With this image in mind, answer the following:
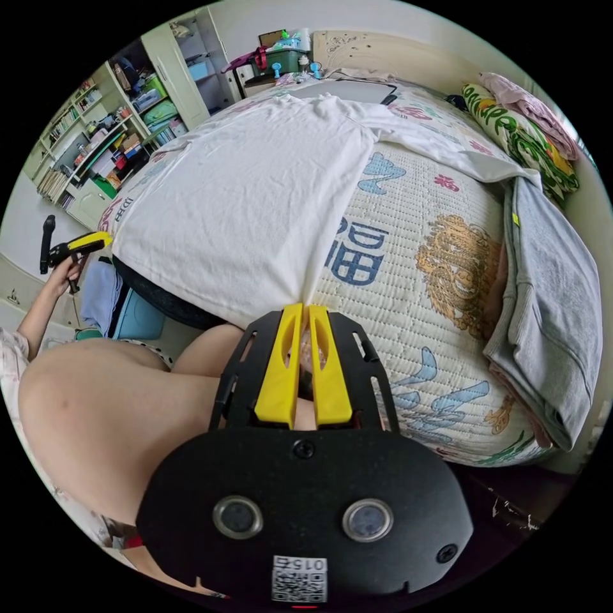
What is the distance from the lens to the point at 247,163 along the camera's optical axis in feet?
1.166

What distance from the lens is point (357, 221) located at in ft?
0.976

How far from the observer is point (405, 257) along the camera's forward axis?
0.884ft

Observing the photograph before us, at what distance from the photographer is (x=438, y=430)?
0.228 meters

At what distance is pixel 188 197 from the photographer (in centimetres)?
36.4

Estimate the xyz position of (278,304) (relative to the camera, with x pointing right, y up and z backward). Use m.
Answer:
(-0.041, 0.017, -0.264)

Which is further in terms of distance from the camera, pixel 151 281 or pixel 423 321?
pixel 151 281

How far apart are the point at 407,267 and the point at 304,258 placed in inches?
6.61

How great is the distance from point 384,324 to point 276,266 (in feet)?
0.605

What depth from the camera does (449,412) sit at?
214 millimetres

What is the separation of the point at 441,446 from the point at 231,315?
47.3 centimetres

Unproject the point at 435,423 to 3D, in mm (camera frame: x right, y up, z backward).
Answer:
(220, -183, -228)

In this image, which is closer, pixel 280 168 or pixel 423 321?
pixel 423 321

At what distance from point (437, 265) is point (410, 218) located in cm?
10.8

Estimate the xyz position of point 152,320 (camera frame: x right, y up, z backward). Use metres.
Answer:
(-1.077, -0.037, -1.004)

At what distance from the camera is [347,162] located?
31.5cm

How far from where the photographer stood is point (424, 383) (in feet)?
0.752

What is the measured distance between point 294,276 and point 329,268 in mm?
59

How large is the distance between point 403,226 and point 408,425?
355mm

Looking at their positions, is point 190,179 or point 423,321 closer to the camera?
point 423,321

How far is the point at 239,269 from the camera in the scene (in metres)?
0.285
